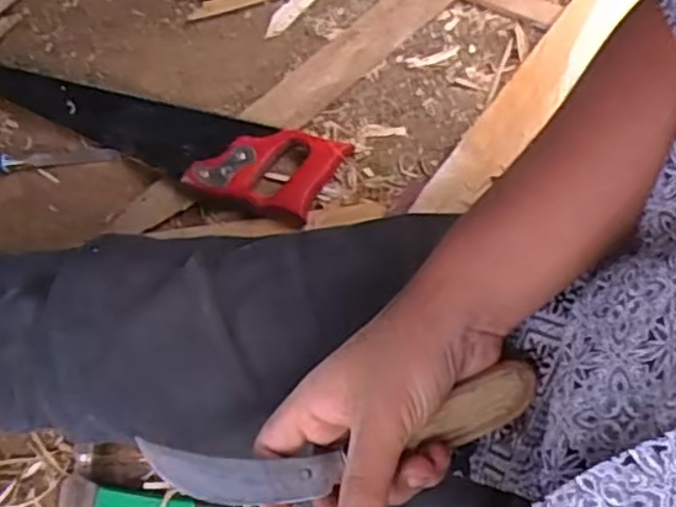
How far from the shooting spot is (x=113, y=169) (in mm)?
766

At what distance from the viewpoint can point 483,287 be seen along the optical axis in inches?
14.04

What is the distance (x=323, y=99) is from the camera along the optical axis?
745 mm

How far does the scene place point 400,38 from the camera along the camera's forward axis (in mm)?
749

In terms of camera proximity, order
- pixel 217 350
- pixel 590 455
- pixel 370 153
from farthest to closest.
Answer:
pixel 370 153 → pixel 217 350 → pixel 590 455

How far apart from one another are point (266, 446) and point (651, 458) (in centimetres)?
21.2

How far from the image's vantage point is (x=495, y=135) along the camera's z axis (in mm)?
654

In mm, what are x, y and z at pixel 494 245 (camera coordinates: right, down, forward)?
(77, -4, 356)

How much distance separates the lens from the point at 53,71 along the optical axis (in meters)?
0.854

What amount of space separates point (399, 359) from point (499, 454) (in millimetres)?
71

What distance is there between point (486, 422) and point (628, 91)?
175 millimetres

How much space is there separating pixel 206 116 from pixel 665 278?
581 mm

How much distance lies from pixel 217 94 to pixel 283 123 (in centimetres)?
8.9

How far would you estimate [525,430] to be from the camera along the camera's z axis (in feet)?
1.158

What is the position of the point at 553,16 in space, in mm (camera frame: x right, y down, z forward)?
(210, -231, 709)

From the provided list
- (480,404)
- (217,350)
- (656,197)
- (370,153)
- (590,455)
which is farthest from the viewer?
(370,153)

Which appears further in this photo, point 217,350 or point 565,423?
point 217,350

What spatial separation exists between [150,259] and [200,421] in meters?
0.118

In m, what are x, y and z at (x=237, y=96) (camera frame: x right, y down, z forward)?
(-0.108, -0.168, 0.772)

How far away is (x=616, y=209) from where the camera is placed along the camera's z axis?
34.7 centimetres

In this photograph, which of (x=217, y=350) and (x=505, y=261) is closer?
(x=505, y=261)

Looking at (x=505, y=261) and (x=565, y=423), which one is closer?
(x=565, y=423)

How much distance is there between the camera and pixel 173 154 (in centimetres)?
74.4
